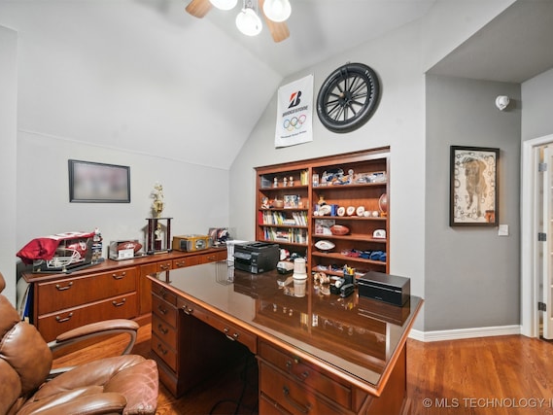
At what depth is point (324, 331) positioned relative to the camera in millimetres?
1016

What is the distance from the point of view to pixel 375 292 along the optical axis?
1348 mm

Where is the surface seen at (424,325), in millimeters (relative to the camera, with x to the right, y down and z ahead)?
(1514, 1199, 2269)

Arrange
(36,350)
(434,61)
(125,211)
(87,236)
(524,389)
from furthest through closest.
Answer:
(125,211), (87,236), (434,61), (524,389), (36,350)

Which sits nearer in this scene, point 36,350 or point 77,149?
point 36,350

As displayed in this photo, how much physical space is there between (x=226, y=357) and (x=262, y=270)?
75 centimetres

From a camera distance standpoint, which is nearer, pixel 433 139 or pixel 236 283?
pixel 236 283

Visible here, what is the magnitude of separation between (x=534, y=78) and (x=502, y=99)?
41cm

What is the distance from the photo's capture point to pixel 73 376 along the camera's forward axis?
1.24 metres

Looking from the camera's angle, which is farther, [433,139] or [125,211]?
[125,211]

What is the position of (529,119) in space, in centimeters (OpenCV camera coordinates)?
(265, -93, 226)

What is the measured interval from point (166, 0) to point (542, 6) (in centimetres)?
293

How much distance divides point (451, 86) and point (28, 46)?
12.7 feet

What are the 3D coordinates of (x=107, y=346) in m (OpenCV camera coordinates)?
(-1.62, 1.35, 2.34)

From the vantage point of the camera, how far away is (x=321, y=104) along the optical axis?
3020 millimetres

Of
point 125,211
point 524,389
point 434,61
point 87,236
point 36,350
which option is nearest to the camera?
point 36,350

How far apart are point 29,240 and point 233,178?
2666 millimetres

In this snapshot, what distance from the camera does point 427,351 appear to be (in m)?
2.12

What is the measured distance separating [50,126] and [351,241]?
3.62 metres

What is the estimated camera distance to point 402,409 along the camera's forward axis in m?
1.44

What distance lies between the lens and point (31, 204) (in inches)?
98.4

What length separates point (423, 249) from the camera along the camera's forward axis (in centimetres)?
226

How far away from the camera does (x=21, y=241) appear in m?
2.46
